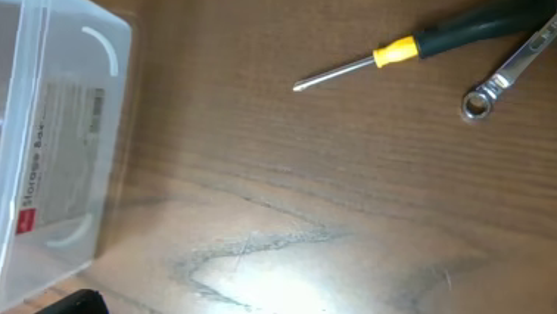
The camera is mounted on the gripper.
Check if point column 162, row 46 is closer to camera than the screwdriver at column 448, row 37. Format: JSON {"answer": false}
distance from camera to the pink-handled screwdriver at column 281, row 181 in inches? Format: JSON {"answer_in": null}
